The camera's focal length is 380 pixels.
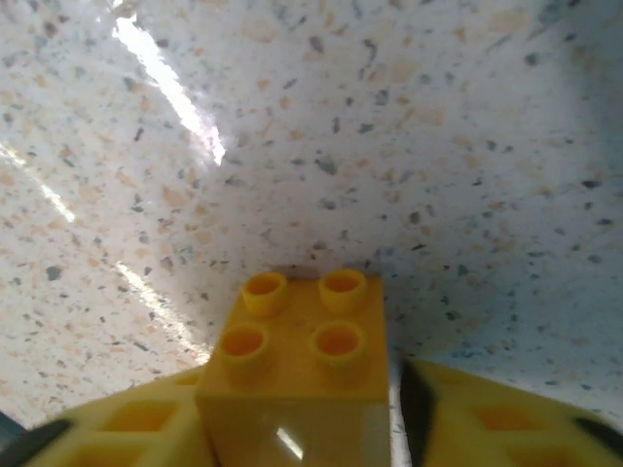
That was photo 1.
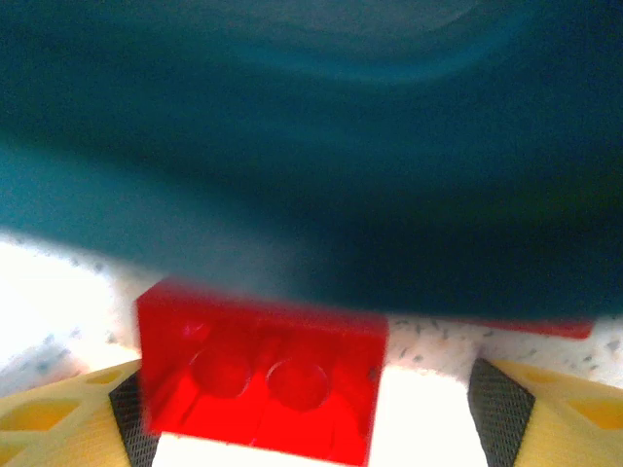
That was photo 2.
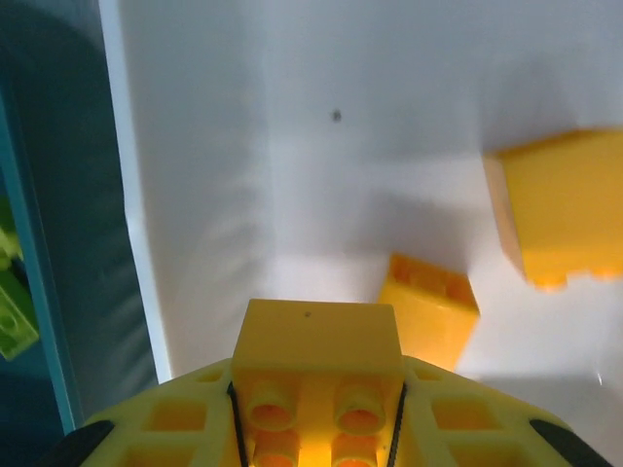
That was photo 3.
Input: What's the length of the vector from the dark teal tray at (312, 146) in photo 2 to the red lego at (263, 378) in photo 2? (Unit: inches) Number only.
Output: 1.9
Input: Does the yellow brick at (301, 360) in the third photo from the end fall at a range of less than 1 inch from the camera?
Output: no
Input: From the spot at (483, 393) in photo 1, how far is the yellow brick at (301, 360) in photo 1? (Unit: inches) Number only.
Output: 1.4
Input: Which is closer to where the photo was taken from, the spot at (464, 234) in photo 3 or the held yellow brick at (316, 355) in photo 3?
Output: held yellow brick at (316, 355) in photo 3
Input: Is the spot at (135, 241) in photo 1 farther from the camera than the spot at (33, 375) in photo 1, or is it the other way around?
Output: spot at (33, 375) in photo 1
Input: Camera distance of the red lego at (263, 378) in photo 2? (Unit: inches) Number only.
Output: 3.0
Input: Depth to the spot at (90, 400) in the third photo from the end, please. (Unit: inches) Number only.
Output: 4.6
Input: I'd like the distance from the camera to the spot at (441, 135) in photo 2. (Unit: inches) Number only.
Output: 3.1
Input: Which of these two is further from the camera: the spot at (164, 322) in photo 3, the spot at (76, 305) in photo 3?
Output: spot at (76, 305) in photo 3
